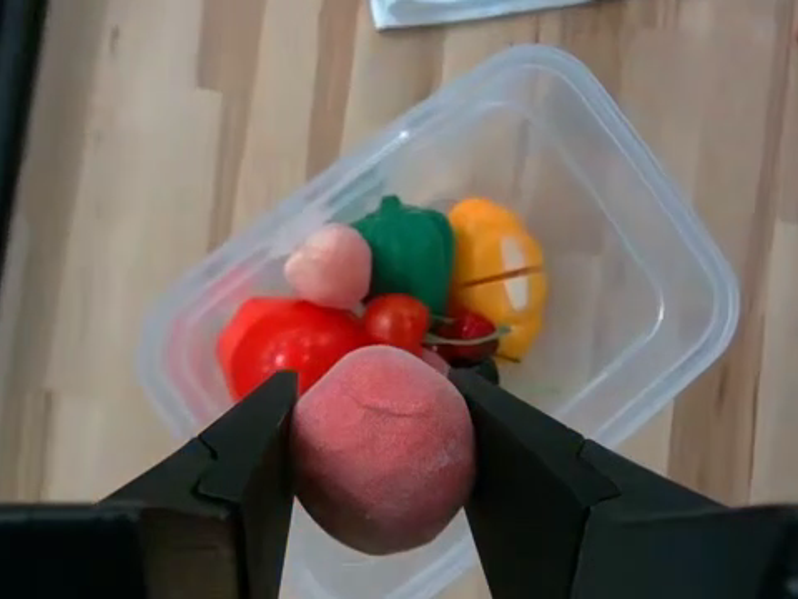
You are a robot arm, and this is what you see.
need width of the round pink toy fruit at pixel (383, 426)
3.1 cm.
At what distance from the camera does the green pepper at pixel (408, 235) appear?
20.9 cm.
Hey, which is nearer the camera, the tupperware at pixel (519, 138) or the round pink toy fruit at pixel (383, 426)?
The round pink toy fruit.
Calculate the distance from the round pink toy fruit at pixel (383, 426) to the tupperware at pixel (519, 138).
21.9 cm.
